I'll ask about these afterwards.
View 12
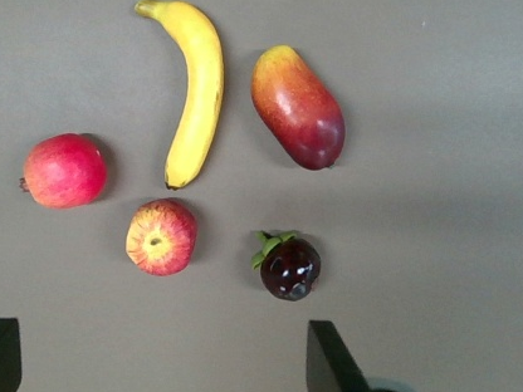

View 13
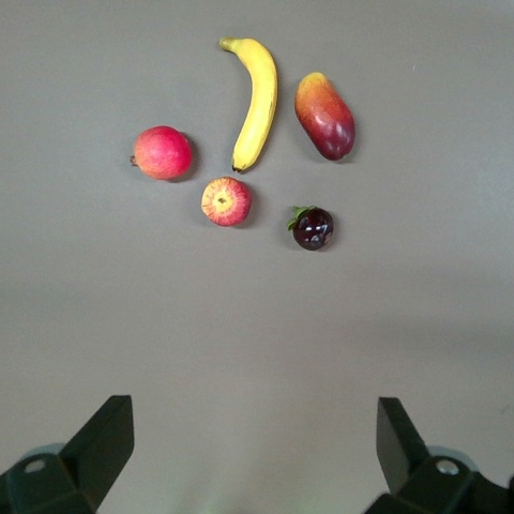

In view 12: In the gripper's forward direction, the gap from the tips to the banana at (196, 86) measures 12.1 inches.
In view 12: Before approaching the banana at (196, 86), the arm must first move 0.5 inches right and 4.2 inches up.
